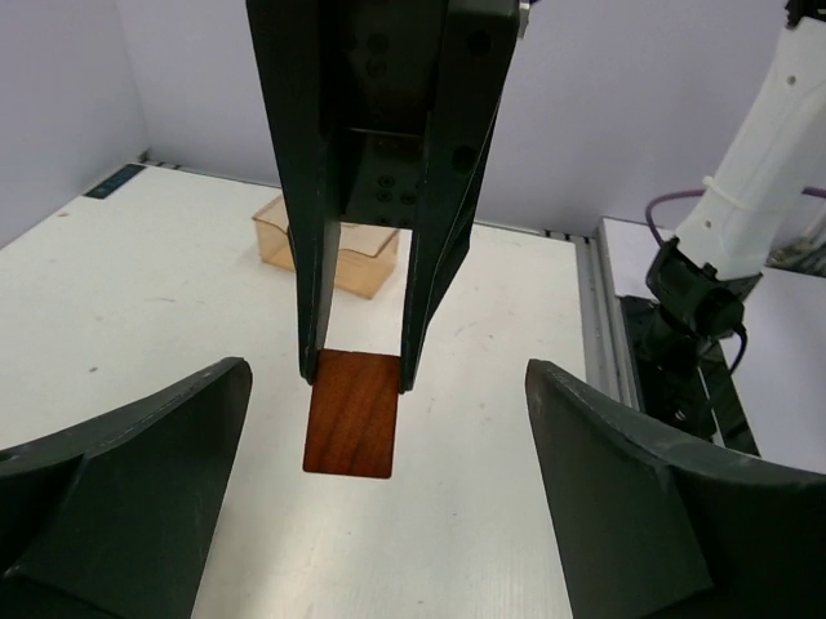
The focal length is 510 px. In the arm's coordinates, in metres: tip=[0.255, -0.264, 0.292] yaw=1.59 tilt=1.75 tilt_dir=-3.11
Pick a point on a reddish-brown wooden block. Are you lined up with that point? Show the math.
Reddish-brown wooden block: at (354, 405)
Where the gripper would land if it went straight down: (380, 436)
Gap right in the image ≈ -0.010 m
Gap up in the image ≈ 0.009 m
Image right, in the arm's axes = (cos(yaw), sin(yaw)) = (cos(1.59), sin(1.59)) = (-0.019, 1.000)
Image up, in the arm's axes = (-sin(yaw), cos(yaw)) = (-1.000, -0.019)
Move = gap right × image right + gap up × image up = -0.010 × (-0.019, 1.000) + 0.009 × (-1.000, -0.019) = (-0.009, -0.010) m
New position = tip + move = (0.255, -0.264) + (-0.009, -0.010) = (0.246, -0.274) m
Length of the move = √((-0.009)² + (-0.010)²) = 0.013 m
Lined up (within 0.02 m)? 0.013 < 0.02, so yes
